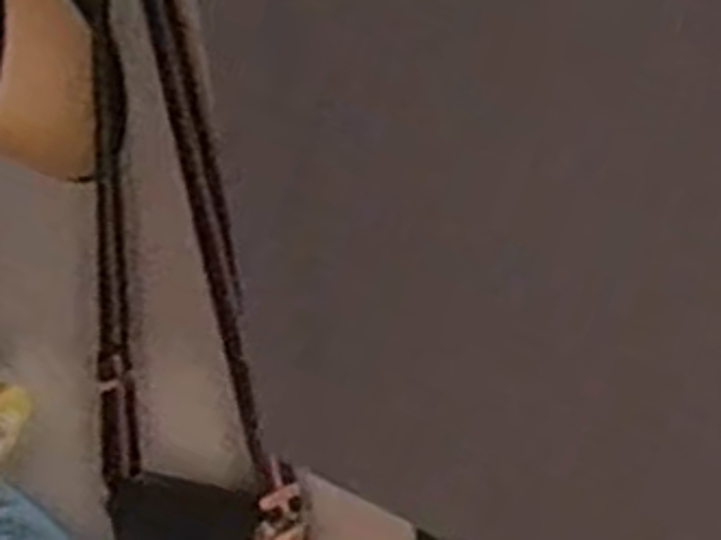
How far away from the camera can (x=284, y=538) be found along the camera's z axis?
4.212 ft

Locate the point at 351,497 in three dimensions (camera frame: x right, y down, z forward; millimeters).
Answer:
(-7, 222, 1351)

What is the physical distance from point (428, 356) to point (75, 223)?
46.7 cm

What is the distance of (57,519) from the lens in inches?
64.22

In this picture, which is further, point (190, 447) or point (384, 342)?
point (190, 447)

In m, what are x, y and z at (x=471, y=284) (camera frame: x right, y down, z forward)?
(0.103, 0.013, 1.258)

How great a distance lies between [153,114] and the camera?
47.53 inches

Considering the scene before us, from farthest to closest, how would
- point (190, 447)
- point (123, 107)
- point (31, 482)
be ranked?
point (31, 482) → point (190, 447) → point (123, 107)

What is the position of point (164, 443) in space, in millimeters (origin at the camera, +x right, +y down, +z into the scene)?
(-197, 177, 1433)

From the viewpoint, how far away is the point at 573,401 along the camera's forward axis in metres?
1.288

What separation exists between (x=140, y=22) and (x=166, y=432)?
464 mm

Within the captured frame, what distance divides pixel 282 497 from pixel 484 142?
374mm

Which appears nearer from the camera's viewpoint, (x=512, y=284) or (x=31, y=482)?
(x=512, y=284)

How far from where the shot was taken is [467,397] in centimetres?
126.0

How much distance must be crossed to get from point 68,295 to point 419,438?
47.2 cm

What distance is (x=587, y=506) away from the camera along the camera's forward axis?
1.319 metres

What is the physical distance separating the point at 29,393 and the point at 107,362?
0.858 ft

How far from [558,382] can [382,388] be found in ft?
0.542

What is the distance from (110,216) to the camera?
127.4 centimetres

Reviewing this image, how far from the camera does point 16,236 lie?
1.523 m

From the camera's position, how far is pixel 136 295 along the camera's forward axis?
1.324 m

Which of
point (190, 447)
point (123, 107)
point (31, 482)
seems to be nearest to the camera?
point (123, 107)
